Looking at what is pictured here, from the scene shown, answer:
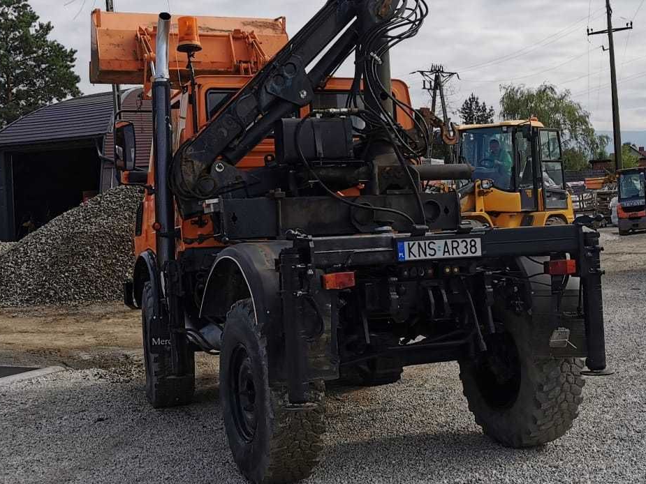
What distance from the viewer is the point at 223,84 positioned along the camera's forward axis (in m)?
7.00

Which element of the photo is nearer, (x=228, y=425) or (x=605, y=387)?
(x=228, y=425)

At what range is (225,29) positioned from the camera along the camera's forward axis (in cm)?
846

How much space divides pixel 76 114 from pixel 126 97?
70.8 feet

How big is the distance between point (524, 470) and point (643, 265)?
13.3 m

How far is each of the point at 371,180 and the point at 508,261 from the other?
4.29ft

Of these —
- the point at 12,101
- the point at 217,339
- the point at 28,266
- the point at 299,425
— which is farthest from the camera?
the point at 12,101

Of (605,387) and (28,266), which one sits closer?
(605,387)

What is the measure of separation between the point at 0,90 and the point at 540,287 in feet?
161

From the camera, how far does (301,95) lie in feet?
20.5

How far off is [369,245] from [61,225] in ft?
46.6

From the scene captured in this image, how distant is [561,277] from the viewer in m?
5.29

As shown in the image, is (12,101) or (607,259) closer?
(607,259)

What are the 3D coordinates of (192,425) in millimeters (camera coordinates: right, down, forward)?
(-952, 1340, 6914)

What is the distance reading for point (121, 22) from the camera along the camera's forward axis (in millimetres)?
8809

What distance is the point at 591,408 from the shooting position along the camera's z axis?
6.71 metres

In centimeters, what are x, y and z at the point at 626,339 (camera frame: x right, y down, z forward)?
(305, 98, 951)

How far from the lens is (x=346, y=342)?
17.3 ft

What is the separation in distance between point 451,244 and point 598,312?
975mm

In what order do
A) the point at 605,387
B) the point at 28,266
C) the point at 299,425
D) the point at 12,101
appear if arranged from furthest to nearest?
1. the point at 12,101
2. the point at 28,266
3. the point at 605,387
4. the point at 299,425

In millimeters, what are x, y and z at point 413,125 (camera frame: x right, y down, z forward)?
(649, -832, 6751)

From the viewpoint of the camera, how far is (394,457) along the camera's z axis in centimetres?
573

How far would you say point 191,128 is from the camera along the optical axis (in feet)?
22.7
